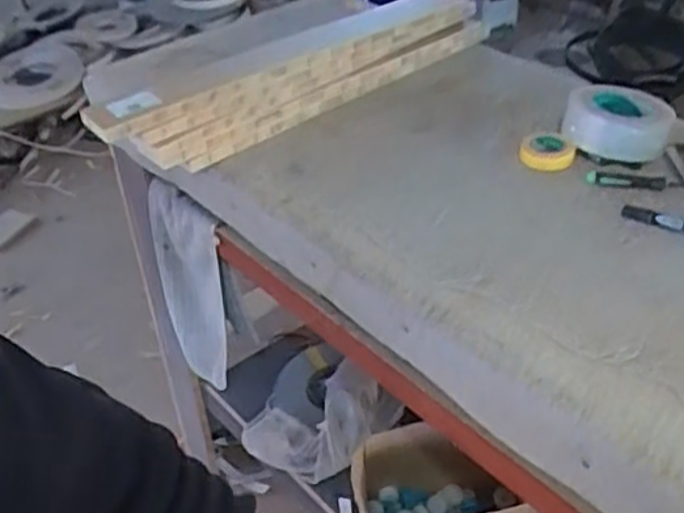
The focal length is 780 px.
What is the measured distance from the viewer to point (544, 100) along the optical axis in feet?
3.359

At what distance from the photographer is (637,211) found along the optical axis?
87.5 cm

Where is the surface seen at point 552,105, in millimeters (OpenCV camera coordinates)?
(272, -195, 1032)

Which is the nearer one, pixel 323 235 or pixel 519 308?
pixel 519 308

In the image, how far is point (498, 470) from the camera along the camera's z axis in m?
0.863

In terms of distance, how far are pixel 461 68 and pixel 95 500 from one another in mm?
844

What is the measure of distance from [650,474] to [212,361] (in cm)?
83.8

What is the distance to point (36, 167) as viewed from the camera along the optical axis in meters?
2.336

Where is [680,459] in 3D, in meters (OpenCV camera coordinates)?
(0.269, 0.161, 0.620)

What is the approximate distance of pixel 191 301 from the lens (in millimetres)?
1285

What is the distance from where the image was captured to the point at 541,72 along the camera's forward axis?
3.393 ft

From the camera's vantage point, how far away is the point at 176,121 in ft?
2.998

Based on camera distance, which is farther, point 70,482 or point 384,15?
point 384,15

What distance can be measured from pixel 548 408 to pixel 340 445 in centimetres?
69.3

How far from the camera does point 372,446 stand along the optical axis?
1.211 meters

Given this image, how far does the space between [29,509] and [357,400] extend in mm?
1027

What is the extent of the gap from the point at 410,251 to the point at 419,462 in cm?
51.2

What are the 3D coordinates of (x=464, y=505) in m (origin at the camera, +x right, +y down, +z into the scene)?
(0.199, 0.404, 1.259)

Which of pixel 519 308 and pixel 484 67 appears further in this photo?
pixel 484 67

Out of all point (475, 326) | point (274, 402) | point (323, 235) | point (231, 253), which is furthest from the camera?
point (274, 402)

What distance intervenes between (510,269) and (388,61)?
0.451m

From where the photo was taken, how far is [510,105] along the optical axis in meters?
1.023

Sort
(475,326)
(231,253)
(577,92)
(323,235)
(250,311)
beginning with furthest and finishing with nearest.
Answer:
(250,311) > (231,253) > (577,92) > (323,235) > (475,326)
